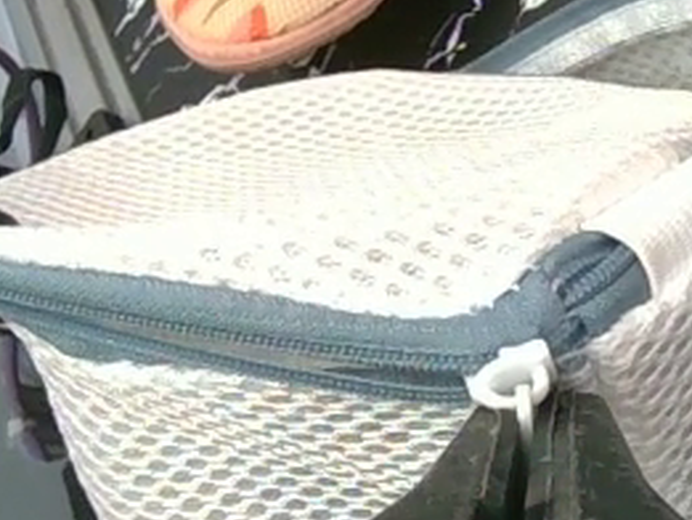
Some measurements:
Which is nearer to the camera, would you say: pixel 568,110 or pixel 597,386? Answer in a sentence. In the comparison between pixel 568,110 and pixel 597,386, the closer to the camera is pixel 597,386.
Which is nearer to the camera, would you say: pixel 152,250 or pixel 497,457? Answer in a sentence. In the comparison between pixel 152,250 and pixel 497,457, the closer to the camera is pixel 497,457.
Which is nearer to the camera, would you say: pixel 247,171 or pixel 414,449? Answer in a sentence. In the comparison between pixel 247,171 and pixel 414,449, the closer to the camera is pixel 414,449.
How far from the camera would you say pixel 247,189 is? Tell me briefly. The camera's distance to pixel 247,189 comes out to 16.9 centimetres.
